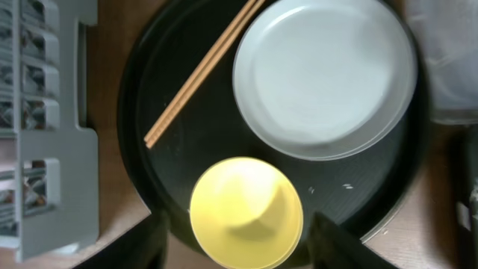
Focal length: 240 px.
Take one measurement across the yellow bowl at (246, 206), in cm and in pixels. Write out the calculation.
Physical span ≈ 12.1 cm
Opposite edges: (190, 213), (302, 213)
Span in the image = 302 − 190 = 112 px
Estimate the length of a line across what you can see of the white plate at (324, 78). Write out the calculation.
Physical span ≈ 19.1 cm
Opposite edges: (233, 79), (416, 79)
Span in the image = 416 − 233 = 183 px
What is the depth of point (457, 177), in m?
0.243
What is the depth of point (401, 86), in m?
0.248
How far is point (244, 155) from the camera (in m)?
0.303
